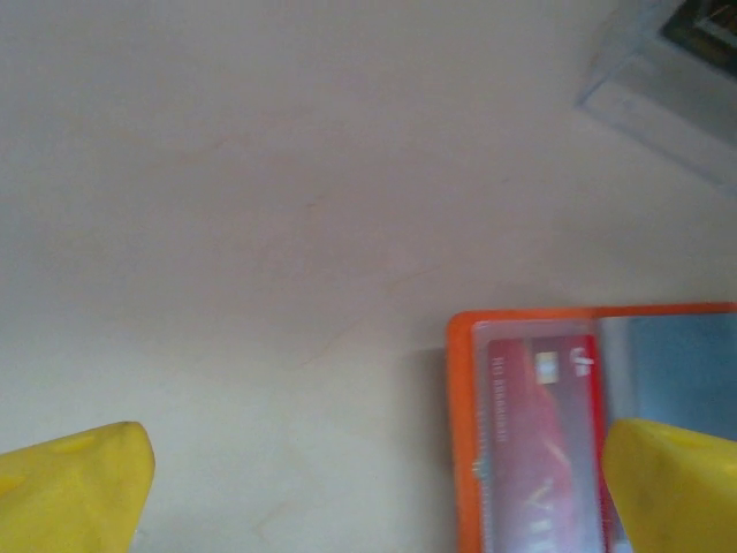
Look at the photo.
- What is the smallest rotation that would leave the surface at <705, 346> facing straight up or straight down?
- 7 deg.
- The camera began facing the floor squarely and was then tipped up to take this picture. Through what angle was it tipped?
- 10 deg.
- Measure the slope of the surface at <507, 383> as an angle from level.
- 12 deg.
